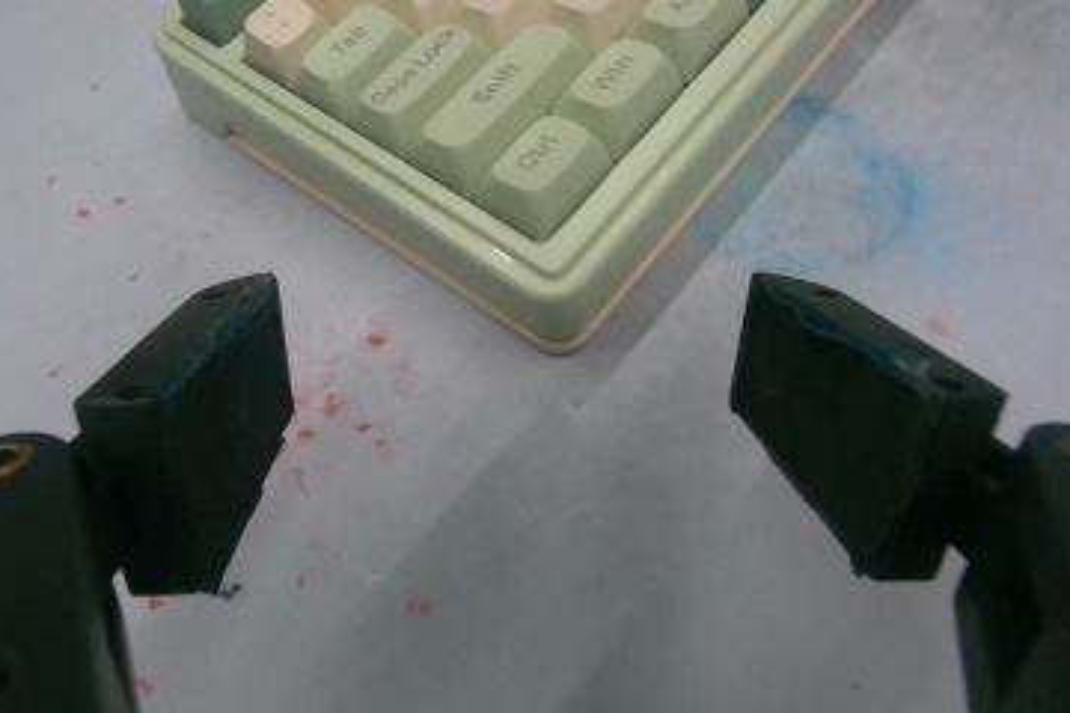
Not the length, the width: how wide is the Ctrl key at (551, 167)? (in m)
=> Approx. 0.022 m.
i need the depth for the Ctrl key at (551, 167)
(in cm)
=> Approx. 11.9 cm.
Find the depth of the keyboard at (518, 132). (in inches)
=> Approx. 5.1 in.
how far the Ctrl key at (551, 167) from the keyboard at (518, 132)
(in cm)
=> Approx. 1.6 cm.
